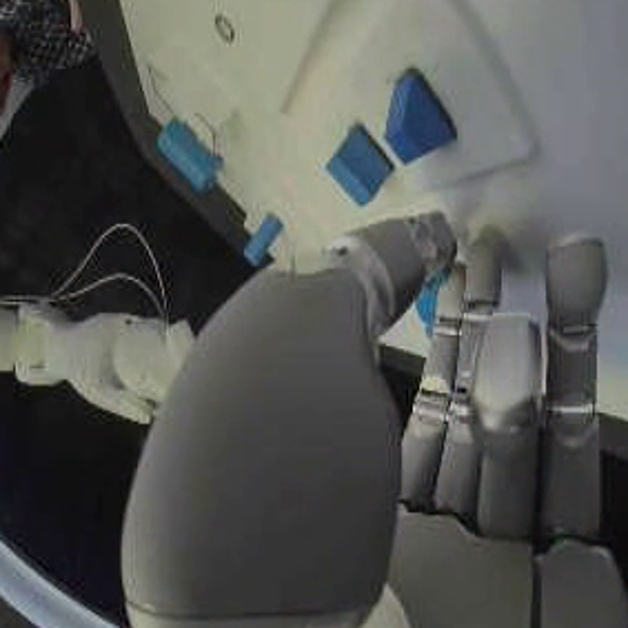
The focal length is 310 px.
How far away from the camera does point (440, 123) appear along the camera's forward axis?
0.263 ft

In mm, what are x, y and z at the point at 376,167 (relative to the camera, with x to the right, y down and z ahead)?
(24, -48, 114)

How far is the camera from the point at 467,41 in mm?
63

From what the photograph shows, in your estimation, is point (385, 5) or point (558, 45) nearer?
point (558, 45)

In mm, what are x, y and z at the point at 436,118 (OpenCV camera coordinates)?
(35, -49, 79)

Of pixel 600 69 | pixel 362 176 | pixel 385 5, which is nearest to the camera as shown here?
pixel 600 69

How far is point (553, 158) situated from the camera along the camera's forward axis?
0.068 m

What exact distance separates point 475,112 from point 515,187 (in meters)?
0.029

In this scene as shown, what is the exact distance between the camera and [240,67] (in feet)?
0.451

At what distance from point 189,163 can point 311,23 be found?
0.216 meters

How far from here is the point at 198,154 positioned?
0.876 feet

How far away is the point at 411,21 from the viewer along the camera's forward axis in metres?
0.069

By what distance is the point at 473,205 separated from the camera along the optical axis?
0.354 ft

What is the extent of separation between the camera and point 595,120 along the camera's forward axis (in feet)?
0.164

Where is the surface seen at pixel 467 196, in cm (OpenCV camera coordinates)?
(6.0, -3.9, 10.7)

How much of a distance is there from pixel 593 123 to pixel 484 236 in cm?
6.6

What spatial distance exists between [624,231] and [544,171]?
1.28 inches

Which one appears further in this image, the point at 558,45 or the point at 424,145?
the point at 424,145

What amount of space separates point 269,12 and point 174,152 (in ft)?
0.679

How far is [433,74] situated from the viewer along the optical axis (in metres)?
0.076

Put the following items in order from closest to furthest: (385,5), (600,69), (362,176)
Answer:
(600,69)
(385,5)
(362,176)

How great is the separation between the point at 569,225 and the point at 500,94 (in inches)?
1.83

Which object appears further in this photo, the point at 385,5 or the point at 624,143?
the point at 385,5
